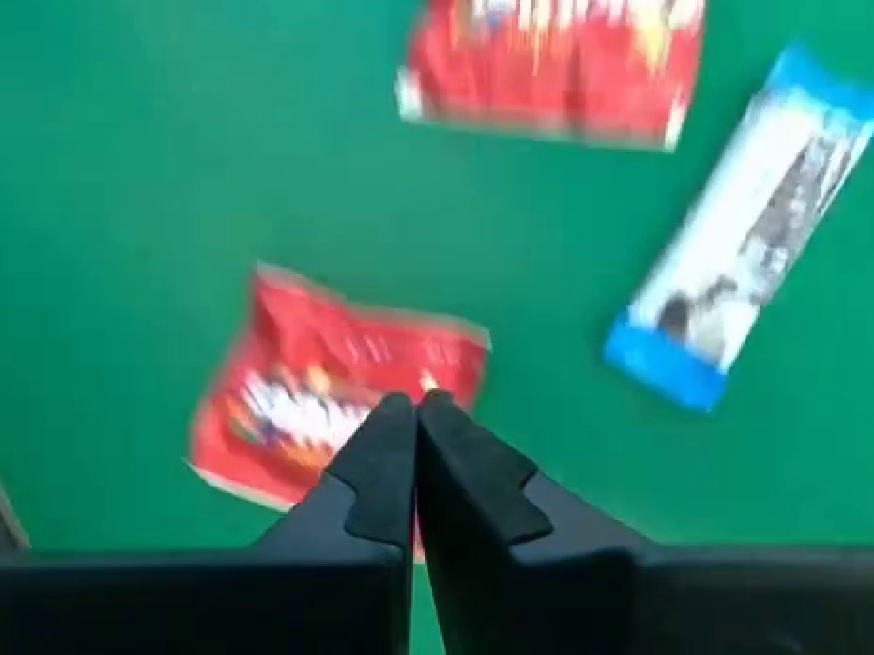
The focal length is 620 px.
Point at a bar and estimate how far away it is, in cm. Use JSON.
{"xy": [747, 227], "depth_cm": 17.2}
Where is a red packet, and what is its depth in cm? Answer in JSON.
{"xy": [339, 389], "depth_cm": 19.0}
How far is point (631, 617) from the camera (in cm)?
3.7
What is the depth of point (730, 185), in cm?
17.3
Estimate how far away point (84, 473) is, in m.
0.223
